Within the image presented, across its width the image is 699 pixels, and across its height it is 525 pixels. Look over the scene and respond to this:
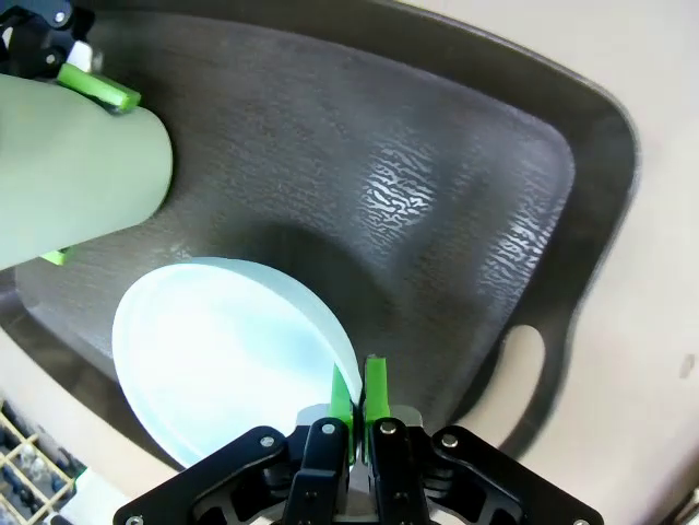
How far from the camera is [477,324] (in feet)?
0.581

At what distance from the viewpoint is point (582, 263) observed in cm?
14.2

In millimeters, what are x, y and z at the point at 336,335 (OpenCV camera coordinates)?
(-5, 22, 133)

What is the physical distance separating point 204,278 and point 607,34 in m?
0.206

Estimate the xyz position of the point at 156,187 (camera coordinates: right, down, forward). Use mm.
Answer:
(-98, -42, 181)

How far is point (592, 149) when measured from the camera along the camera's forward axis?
13.5 centimetres

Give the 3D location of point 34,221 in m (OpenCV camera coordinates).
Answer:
(-0.117, -0.018, 0.113)

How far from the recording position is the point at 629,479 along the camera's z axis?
184 millimetres

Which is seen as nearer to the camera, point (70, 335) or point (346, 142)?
point (346, 142)

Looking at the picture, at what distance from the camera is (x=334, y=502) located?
0.073m

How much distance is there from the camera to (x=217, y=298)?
6.28 inches

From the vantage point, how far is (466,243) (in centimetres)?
16.8

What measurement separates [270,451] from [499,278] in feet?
0.404

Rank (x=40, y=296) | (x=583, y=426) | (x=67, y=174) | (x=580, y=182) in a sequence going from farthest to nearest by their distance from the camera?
(x=40, y=296) → (x=583, y=426) → (x=580, y=182) → (x=67, y=174)

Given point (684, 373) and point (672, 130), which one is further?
point (684, 373)

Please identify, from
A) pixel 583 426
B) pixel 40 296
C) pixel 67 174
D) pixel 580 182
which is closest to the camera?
pixel 67 174

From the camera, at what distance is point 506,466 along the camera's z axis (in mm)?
85

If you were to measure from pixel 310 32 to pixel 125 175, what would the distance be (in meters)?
0.104

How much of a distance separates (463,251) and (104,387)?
26.7 centimetres

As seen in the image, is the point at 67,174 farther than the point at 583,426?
No

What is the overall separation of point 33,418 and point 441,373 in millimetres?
463

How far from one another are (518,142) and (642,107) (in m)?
0.066

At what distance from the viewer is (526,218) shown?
159 millimetres
